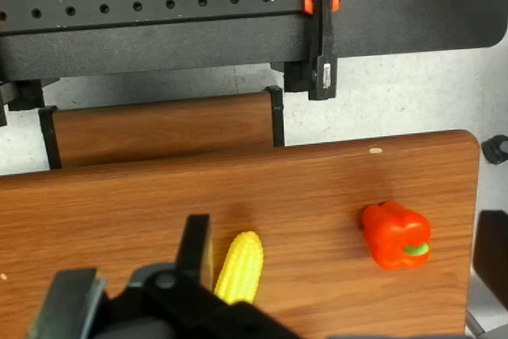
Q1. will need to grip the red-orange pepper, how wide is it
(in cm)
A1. about 5.2 centimeters

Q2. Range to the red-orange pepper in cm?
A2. about 37.8 centimeters

